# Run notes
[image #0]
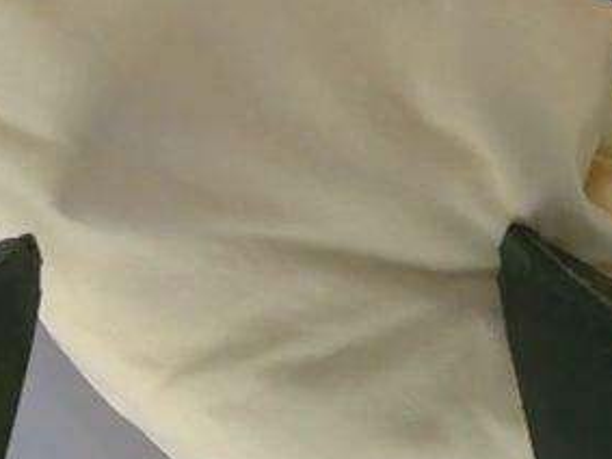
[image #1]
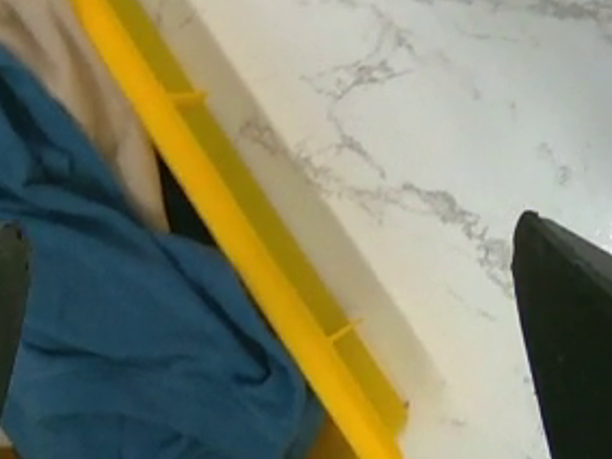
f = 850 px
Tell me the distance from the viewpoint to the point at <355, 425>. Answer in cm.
Around 32 centimeters.
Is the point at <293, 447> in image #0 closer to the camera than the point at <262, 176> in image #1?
Yes.
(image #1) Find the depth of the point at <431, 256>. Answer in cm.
Around 37 centimeters.
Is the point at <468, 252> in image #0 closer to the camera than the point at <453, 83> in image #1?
Yes.
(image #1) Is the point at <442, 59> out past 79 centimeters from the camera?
No.
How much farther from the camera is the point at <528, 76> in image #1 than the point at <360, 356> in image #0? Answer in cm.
18 centimeters.
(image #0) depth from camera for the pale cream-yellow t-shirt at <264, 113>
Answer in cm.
Around 14 centimeters.
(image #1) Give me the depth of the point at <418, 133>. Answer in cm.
Around 36 centimeters.
